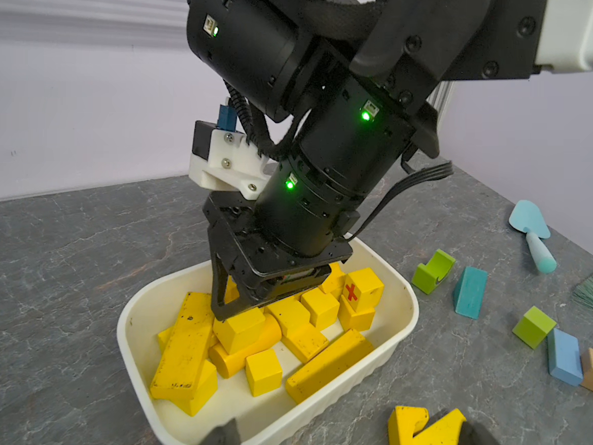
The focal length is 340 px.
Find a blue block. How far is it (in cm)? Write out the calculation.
Location: (565, 357)
Edge pixels: (559, 329), (566, 383)
Apparent size = sqrt((566 - 559)^2 + (383 - 329)^2) = 54 px
Actual size: about 6.1 cm
Depth = focal length * actual size / apparent size = 340 * 6.1 / 54 = 38.4 cm
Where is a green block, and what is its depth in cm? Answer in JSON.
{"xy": [432, 271], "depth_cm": 44.4}
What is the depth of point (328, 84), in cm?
17.1
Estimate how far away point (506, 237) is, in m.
0.590
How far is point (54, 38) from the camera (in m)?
0.410
